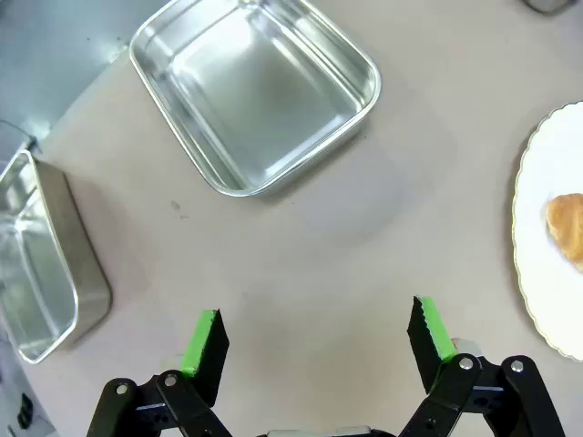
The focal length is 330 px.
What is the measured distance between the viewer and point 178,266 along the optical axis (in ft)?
0.837

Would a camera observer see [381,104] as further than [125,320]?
No

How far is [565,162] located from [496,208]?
80mm

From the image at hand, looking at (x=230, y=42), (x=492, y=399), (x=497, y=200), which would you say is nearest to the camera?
(x=492, y=399)

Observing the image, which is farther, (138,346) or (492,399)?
(138,346)

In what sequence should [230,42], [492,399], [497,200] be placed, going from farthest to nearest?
[230,42] > [497,200] > [492,399]

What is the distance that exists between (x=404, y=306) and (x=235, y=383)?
0.145 metres

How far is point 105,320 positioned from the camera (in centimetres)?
26.4

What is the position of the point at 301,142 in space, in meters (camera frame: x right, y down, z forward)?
(0.008, -0.060, 0.242)

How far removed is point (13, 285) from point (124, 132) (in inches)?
8.14

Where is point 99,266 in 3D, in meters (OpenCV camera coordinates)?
(-0.177, 0.040, 0.269)

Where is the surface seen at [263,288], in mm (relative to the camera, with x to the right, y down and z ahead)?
(-21, 48, 242)

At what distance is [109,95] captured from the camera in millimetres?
281

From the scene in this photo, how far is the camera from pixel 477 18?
22.8 centimetres

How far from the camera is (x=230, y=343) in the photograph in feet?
0.798

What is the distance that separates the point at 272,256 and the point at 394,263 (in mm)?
89

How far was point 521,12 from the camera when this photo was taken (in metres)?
0.219

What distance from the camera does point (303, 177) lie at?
0.797 ft

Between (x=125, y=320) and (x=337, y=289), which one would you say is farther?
(x=125, y=320)

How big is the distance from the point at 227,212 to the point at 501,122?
0.762 feet

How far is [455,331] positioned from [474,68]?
0.698ft

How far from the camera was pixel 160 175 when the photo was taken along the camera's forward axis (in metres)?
0.264

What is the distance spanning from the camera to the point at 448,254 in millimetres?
221
